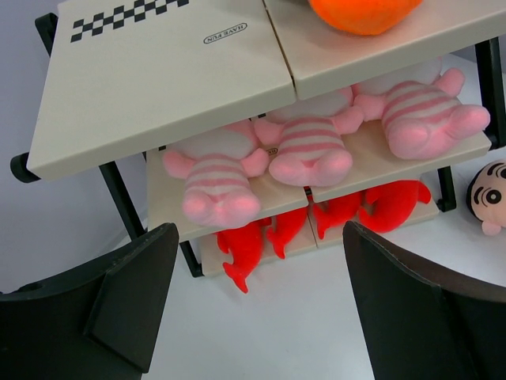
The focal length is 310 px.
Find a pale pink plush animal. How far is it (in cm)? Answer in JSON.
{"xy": [306, 128], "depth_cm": 37.2}
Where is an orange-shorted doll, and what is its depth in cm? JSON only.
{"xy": [364, 17], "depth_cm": 20.9}
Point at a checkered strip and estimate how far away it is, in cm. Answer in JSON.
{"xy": [96, 27], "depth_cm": 33.0}
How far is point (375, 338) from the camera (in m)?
0.107
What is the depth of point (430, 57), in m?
0.230
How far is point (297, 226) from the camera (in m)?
0.569
